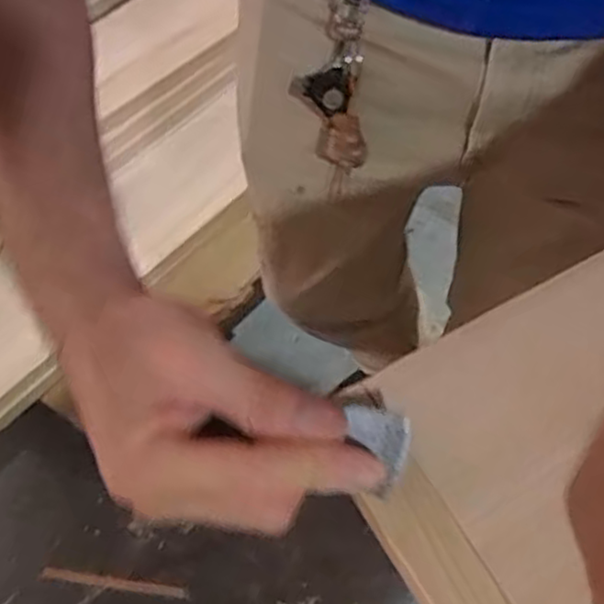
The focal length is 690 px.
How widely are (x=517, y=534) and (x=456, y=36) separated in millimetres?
349

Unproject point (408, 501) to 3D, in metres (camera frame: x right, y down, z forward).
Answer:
(0.040, 0.074, 0.245)

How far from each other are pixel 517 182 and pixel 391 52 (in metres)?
0.21

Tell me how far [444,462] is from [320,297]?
1.356 ft

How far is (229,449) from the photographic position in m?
0.25

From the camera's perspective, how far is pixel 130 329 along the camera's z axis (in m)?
0.28

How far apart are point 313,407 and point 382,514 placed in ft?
0.16

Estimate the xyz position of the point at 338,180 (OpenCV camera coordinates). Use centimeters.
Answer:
(3.1, -9.0, 57.3)

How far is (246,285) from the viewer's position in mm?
1129

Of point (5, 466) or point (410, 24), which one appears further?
point (5, 466)

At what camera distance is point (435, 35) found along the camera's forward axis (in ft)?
1.59

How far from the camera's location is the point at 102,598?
1.01 metres

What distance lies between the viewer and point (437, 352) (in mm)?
280

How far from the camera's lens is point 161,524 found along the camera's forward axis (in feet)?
3.50

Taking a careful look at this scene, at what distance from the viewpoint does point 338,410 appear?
0.839ft

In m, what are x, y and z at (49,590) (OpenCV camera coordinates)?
(-0.389, 0.445, 1.026)

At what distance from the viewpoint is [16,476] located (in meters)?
1.13

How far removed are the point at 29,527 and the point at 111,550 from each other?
0.458ft

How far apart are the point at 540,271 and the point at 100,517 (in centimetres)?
78.7
